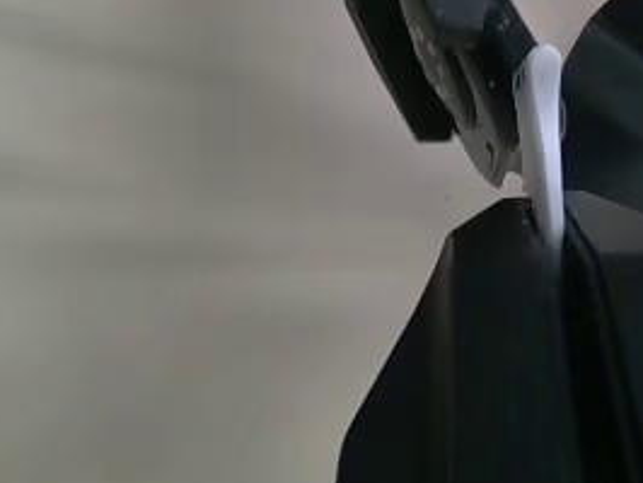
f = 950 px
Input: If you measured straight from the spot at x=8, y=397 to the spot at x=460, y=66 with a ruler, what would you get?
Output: 0.107 metres
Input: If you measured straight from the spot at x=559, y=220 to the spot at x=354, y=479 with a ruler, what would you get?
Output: 0.030 metres
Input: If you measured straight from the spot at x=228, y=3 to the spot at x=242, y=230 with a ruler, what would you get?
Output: 0.068 metres
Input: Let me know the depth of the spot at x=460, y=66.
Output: 0.109 metres
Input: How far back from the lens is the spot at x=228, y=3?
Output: 0.246 metres
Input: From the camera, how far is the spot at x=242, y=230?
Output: 0.214 metres
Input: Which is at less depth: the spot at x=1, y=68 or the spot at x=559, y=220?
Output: The spot at x=559, y=220
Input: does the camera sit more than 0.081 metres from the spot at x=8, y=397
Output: Yes
